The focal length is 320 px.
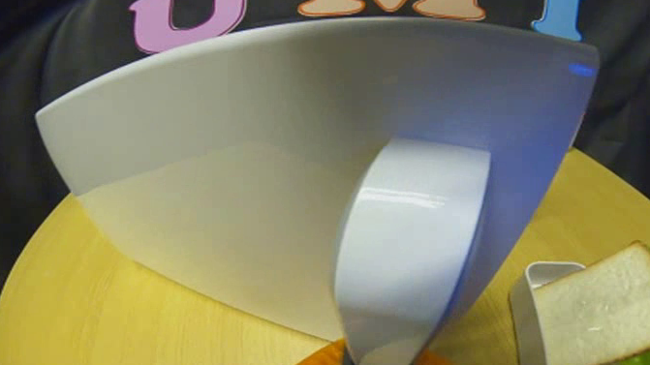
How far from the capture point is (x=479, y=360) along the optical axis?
18.2 centimetres

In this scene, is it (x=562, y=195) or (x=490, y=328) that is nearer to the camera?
(x=490, y=328)

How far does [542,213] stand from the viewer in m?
0.328

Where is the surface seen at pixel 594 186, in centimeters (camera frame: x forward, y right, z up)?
(37.0, 43.6, 1.7)

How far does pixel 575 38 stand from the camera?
0.418 m

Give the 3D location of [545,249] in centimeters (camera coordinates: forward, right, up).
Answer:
(27.6, 24.7, -7.7)

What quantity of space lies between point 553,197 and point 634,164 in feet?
1.879

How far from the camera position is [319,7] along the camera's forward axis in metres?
0.498

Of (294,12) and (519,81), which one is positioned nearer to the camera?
(519,81)

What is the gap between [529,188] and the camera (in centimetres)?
6.6

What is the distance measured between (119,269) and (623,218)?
0.691 m

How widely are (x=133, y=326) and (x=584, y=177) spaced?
676mm

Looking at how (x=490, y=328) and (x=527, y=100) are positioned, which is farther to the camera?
(x=490, y=328)

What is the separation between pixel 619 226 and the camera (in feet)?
0.936

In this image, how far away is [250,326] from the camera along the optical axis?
22.5 cm

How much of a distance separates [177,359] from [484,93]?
11.24 inches

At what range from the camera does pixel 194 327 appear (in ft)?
0.747
